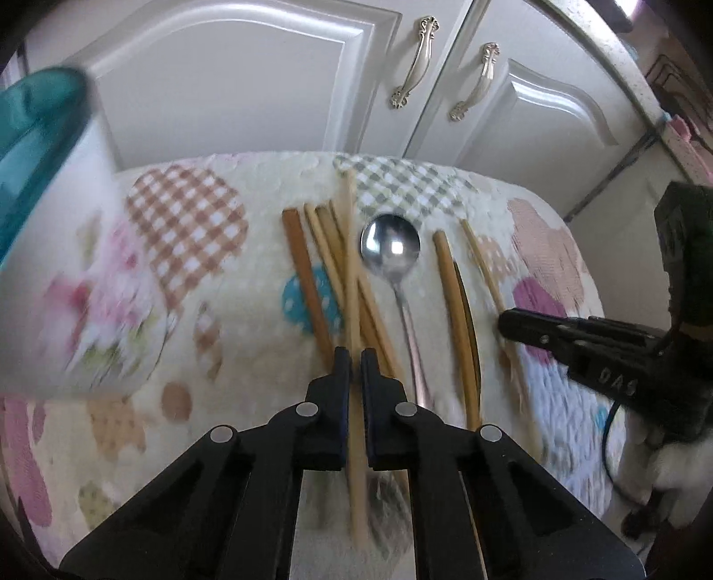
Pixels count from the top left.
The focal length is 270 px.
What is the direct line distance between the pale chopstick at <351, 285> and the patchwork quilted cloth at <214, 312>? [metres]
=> About 0.08 metres apart.
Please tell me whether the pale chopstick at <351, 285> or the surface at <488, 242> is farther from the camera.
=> My answer is the surface at <488, 242>.
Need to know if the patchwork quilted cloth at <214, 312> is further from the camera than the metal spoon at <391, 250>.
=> No
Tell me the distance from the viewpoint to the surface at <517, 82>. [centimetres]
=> I'd say 20 centimetres.
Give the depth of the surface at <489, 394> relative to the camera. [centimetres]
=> Maybe 15 centimetres.
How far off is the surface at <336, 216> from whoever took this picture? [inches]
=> 7 inches from the camera.
